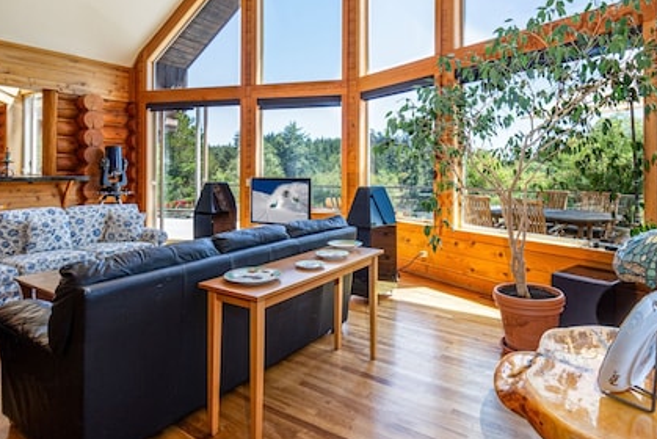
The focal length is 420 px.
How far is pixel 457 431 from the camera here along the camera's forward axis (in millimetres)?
2116

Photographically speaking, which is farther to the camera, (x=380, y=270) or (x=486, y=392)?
(x=380, y=270)

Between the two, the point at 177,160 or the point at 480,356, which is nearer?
the point at 480,356

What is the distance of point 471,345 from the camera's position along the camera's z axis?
3.07 meters

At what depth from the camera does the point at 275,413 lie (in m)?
2.31

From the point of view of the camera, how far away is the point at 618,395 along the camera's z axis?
1162 millimetres

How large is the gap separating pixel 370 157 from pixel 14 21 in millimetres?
4818

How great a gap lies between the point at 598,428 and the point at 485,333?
7.68 ft

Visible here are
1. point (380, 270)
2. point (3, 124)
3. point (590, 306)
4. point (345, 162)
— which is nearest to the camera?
point (590, 306)

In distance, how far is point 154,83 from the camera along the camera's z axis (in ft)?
22.9

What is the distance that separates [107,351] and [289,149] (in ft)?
15.1

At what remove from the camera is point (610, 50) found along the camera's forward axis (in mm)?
2141

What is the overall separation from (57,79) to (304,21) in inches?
143

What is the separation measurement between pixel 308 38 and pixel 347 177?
2136mm

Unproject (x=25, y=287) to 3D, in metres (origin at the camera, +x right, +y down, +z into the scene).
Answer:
(-2.24, 0.49, 3.37)

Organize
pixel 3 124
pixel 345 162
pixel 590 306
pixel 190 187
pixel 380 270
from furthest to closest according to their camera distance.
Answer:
pixel 3 124 → pixel 190 187 → pixel 345 162 → pixel 380 270 → pixel 590 306

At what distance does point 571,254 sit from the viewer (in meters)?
3.52

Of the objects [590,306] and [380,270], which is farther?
[380,270]

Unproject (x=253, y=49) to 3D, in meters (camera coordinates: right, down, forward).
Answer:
(-1.10, -2.55, 6.16)

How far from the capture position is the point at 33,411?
2.05 metres

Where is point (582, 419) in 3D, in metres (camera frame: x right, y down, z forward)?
(0.64, 0.50, 1.08)

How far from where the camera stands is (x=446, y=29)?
170 inches

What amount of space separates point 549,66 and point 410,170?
2605 millimetres
